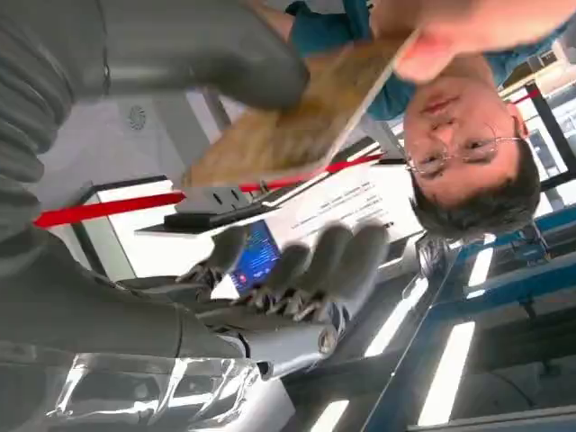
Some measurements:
> is the surface at 152,113 further away than 3 ft from cam
Yes
> Judging from the image, how far is the surface at 290,229 from the surface at 538,70? Round it. Answer in a sentence.
Taking depth into account, the surface at 290,229 and the surface at 538,70 are 19 ft apart.
> Looking at this photo, would you say the surface at 538,70 is nearer to the camera than the surface at 116,184?
No
> how far is the surface at 131,115 from the surface at 399,213 in real life
Round it. Answer in a sentence.
Taking depth into account, the surface at 399,213 and the surface at 131,115 are 23 ft apart.
